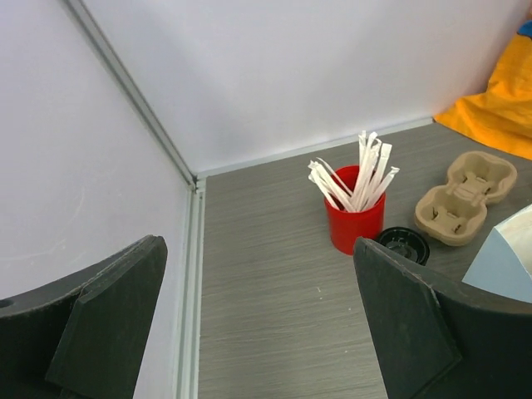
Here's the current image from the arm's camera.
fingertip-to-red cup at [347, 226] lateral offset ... Right: 15 centimeters.
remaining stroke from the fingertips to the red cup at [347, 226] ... 25 centimeters.
